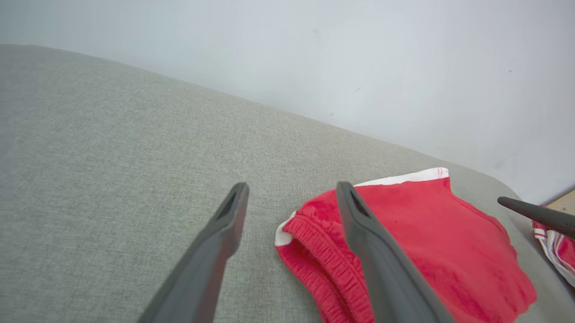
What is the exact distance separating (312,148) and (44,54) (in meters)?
0.378

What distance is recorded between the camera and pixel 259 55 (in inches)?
21.24

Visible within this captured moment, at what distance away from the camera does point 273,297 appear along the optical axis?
0.150m

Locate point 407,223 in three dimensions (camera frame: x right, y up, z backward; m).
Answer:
(0.125, -0.071, -0.225)

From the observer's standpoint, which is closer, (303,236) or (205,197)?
(303,236)

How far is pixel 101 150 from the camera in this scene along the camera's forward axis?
0.617 feet

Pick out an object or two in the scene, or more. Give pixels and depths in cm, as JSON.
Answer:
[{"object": "elastic waistband", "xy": [324, 260], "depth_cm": 14.6}]

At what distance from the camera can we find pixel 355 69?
0.567m

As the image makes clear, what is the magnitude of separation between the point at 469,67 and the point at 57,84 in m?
0.823

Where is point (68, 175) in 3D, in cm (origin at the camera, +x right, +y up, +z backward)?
(-16.3, -1.7, -16.3)

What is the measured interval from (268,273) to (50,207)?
0.156m

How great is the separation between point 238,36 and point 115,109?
1.194 ft

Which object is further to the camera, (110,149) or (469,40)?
(469,40)

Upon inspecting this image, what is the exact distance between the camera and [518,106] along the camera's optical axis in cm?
65.2

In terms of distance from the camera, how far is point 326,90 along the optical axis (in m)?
0.607

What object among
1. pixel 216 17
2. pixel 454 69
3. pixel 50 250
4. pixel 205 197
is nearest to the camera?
pixel 50 250

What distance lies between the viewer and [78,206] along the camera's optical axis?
150 millimetres

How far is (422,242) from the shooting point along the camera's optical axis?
211mm
